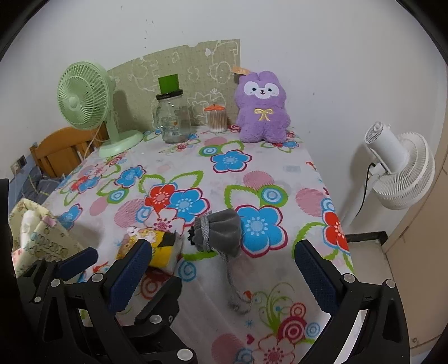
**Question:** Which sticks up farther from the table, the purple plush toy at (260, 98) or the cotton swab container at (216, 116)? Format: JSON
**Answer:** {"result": "purple plush toy"}

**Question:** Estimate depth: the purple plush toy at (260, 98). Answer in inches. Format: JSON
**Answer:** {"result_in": 14.4}

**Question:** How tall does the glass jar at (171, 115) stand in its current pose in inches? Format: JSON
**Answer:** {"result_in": 5.1}

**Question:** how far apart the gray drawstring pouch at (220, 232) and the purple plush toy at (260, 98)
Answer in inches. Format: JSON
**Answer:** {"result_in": 13.5}

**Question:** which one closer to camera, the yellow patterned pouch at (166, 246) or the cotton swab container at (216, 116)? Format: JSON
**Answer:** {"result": "yellow patterned pouch"}

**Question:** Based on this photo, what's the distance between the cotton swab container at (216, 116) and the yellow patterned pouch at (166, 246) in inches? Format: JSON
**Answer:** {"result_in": 15.0}

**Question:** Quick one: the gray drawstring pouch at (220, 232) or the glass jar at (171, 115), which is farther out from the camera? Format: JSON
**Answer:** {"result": "glass jar"}

